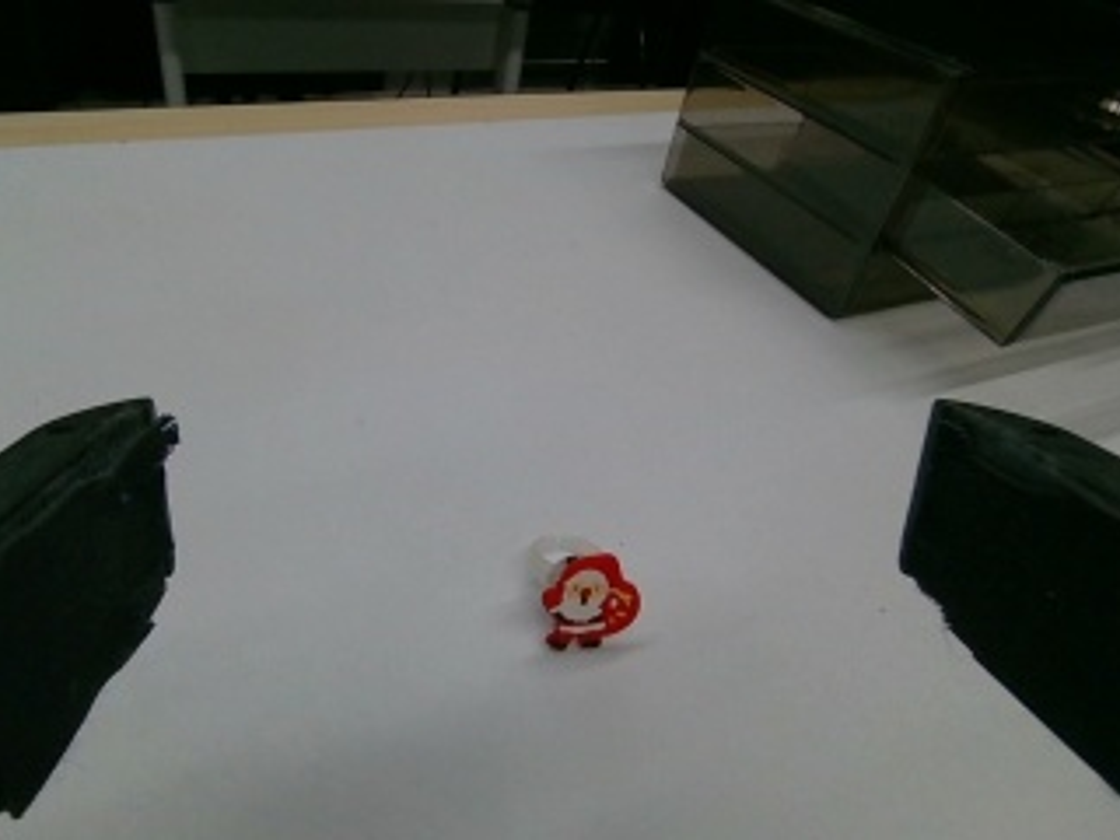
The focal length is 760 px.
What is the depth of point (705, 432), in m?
0.263
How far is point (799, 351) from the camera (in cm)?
30.8
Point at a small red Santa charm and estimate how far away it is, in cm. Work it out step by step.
Location: (593, 600)
Edge pixels: (544, 604), (638, 596)
Apparent span = sqrt((638 - 544)^2 + (604 - 596)^2) = 94 px
Actual span: about 2.4 cm
Distance from the camera = focal length * actual span / apparent span = 760 * 2.4 / 94 = 19.4 cm
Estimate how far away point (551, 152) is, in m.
0.430
